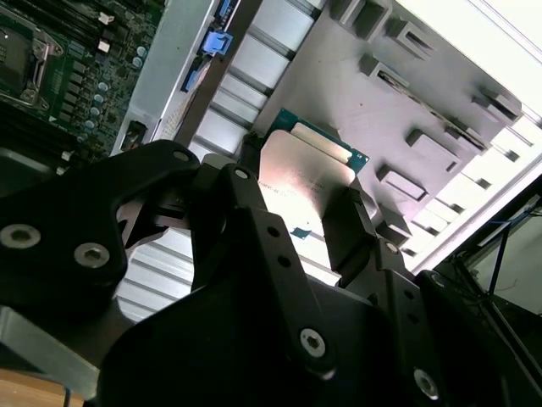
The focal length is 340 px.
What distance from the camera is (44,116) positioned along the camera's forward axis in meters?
0.312

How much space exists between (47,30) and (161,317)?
31.1 centimetres

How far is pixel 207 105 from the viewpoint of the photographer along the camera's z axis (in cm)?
31.2

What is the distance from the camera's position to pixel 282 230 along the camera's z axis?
0.091 meters

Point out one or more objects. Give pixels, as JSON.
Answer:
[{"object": "cpu", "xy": [306, 168]}]

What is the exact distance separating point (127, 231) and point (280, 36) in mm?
257

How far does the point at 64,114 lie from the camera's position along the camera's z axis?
0.305 m

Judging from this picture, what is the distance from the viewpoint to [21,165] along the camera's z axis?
0.329m

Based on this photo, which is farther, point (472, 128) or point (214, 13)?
point (472, 128)

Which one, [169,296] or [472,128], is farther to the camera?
[169,296]

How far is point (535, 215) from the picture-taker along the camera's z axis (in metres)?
1.177

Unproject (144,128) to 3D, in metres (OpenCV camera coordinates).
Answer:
(-0.062, -0.036, 0.166)

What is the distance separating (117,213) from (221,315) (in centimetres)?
3.6

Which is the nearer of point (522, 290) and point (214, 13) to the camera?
point (214, 13)

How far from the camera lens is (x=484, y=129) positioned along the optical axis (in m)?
0.334

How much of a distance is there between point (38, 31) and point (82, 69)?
0.041 meters

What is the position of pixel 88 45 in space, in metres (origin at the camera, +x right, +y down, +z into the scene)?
(-0.153, -0.131, 0.279)

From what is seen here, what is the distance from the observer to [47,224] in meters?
0.067
